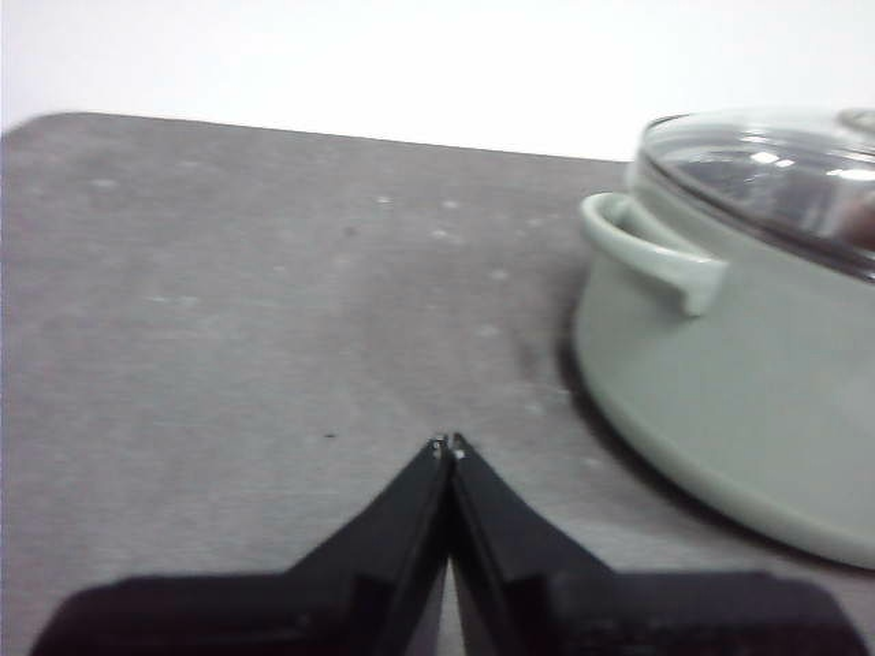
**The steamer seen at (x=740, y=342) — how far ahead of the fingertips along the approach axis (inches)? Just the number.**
4.3

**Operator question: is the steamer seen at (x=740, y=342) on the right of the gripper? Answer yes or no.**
Yes

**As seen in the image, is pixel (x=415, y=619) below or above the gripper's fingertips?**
Below

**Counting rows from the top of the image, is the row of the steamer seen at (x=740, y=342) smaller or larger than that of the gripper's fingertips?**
Smaller

